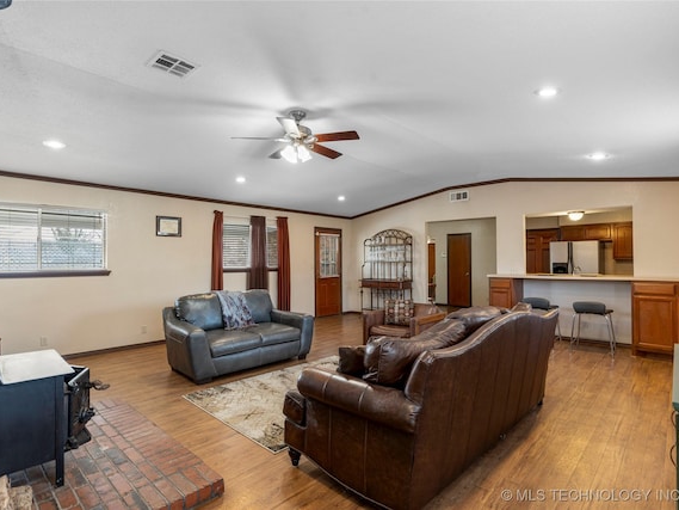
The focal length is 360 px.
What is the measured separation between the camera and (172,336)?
4.02m

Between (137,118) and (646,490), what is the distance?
4.61m

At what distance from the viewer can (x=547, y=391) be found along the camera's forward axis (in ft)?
12.0

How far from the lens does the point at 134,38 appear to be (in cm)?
213

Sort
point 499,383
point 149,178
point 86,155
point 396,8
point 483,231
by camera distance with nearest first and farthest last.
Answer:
1. point 396,8
2. point 499,383
3. point 86,155
4. point 149,178
5. point 483,231

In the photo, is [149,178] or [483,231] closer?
[149,178]

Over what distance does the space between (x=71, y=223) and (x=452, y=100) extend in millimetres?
5048

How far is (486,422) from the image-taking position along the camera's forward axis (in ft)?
7.45

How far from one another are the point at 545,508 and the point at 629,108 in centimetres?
294

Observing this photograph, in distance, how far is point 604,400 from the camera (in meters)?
3.39

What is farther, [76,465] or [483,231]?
[483,231]

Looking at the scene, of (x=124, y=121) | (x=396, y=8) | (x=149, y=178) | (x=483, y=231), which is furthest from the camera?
(x=483, y=231)

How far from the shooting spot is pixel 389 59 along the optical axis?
2349 millimetres

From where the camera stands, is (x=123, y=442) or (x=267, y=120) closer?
(x=123, y=442)

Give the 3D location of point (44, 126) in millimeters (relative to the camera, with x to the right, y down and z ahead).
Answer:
(-2688, -1175, 3264)

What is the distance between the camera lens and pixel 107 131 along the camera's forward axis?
3.48m

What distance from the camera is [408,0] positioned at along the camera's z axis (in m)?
1.79

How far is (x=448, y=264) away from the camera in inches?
389

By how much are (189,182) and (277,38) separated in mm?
3663

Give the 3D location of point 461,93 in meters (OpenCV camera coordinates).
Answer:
(0.95, -1.26, 2.82)

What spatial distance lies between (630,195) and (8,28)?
269 inches

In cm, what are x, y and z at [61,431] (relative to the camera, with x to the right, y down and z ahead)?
(-153, 97, 196)

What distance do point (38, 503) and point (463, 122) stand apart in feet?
13.3
